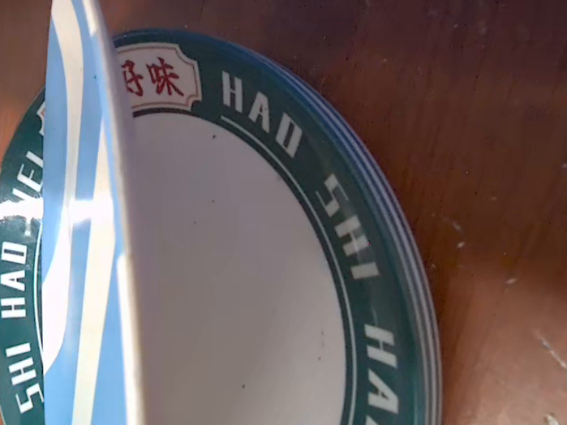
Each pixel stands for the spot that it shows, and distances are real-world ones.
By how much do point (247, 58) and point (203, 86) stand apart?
0.021 m

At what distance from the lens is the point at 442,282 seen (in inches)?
7.22

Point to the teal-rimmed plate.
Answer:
[252, 276]

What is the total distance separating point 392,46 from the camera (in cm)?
18.3

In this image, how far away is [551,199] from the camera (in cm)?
16.7

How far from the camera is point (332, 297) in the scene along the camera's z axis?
0.177 metres

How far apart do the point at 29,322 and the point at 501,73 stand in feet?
0.703

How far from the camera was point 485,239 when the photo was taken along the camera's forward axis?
0.176 metres

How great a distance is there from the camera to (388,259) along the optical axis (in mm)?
157

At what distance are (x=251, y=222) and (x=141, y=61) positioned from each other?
68 millimetres

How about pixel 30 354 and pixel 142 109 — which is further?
pixel 30 354

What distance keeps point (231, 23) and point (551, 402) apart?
15.1cm

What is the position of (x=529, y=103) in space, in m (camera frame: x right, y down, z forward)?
(0.064, -0.029, 0.167)

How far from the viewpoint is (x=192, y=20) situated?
218 millimetres

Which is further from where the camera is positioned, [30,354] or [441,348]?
[30,354]

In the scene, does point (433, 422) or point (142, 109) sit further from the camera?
point (142, 109)

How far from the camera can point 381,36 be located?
0.604ft

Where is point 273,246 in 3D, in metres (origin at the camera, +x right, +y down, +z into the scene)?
(-0.006, 0.010, 0.189)
